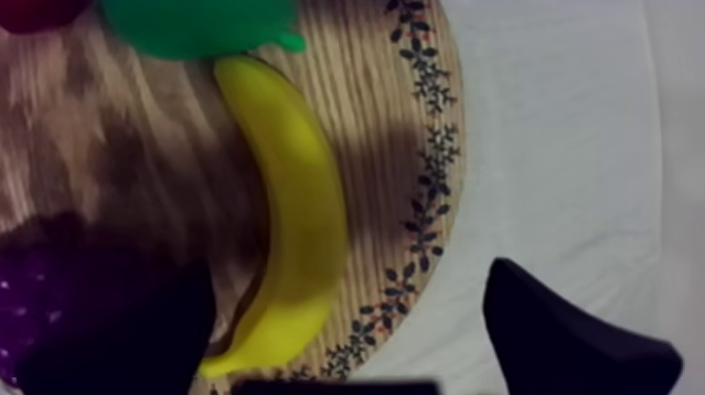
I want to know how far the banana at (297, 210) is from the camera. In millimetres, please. About 163 millimetres.
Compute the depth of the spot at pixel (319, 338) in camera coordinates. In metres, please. About 0.208 metres.
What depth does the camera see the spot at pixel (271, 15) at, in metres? About 0.149 metres.
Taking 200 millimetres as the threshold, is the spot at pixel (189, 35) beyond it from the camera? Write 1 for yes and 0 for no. 0
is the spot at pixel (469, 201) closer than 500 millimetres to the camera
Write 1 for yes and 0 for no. 1
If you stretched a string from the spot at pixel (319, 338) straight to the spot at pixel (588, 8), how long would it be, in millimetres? About 267 millimetres.
